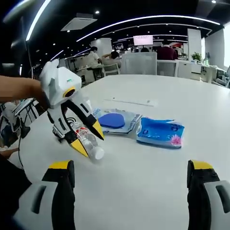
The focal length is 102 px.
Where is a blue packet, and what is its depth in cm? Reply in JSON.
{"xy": [160, 131], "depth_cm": 29.2}
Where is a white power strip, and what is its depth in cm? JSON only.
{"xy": [129, 101], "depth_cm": 52.9}
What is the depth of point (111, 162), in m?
0.26
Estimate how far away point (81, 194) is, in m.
0.18
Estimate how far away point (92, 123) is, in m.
0.23
